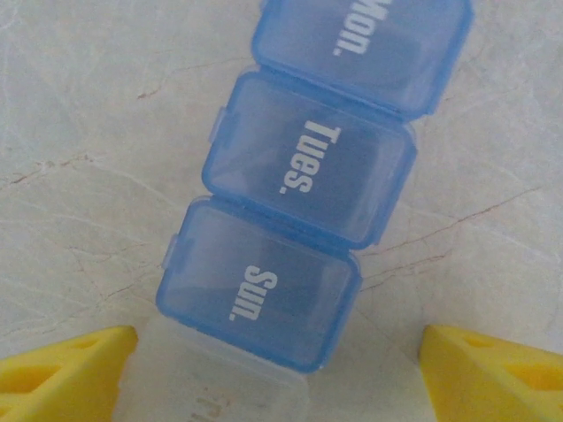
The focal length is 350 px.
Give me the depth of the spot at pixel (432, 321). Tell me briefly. Looks like 0.09m.
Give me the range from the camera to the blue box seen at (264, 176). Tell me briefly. Close to 0.08m.
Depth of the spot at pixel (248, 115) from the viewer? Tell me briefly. Estimated at 0.08m.
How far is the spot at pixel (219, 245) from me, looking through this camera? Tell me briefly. The spot at pixel (219, 245) sits about 0.08m away.
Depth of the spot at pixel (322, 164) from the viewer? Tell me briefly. Its depth is about 0.08m.
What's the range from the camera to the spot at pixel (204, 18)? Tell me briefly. The spot at pixel (204, 18) sits about 0.09m away.
